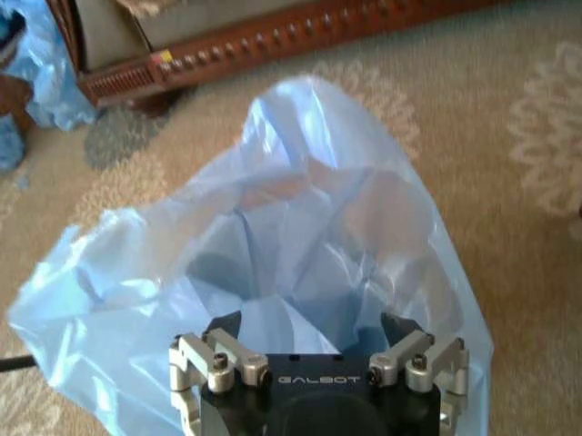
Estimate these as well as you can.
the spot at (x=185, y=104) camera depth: 90 cm
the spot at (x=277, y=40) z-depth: 68 cm
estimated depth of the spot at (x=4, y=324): 74 cm
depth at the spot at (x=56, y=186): 92 cm
